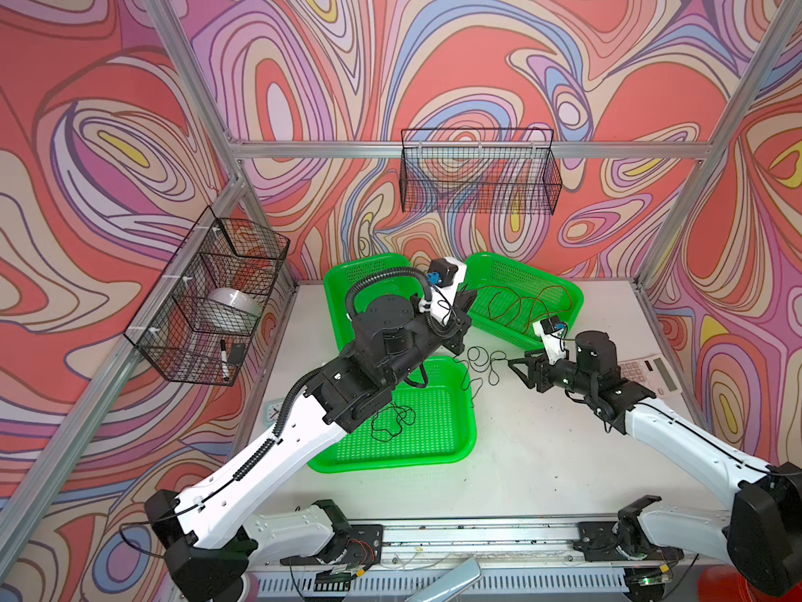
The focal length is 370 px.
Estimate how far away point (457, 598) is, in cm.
68.7
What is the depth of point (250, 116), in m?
0.873
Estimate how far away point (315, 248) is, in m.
1.163
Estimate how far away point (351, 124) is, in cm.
90.4
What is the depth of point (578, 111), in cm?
89.8
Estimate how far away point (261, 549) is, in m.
0.481
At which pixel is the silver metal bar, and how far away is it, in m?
(455, 581), 0.662 m
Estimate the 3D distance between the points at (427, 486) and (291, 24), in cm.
101.8
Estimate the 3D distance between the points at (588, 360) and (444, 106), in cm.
67.8
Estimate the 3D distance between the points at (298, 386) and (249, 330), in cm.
37.3
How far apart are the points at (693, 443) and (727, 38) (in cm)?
85.1
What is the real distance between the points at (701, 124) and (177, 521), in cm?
125.5
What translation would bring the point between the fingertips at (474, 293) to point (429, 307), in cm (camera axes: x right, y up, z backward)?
-6.7, -2.6, 10.8
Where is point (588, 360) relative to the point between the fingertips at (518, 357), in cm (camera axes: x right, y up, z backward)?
9.3, 1.5, 17.8
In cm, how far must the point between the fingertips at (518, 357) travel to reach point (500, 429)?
20.3
